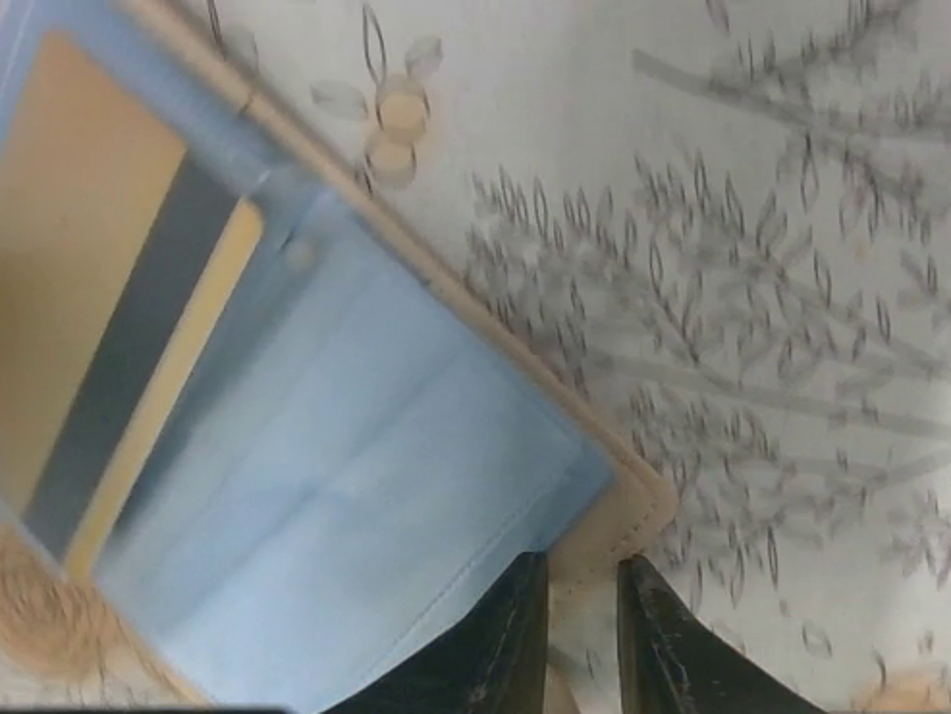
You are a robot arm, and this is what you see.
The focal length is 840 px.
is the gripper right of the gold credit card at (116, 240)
yes
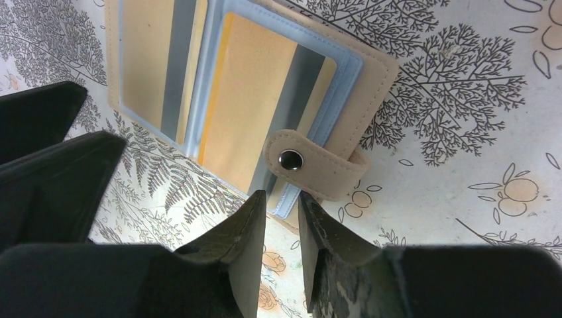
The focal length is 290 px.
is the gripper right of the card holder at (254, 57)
yes
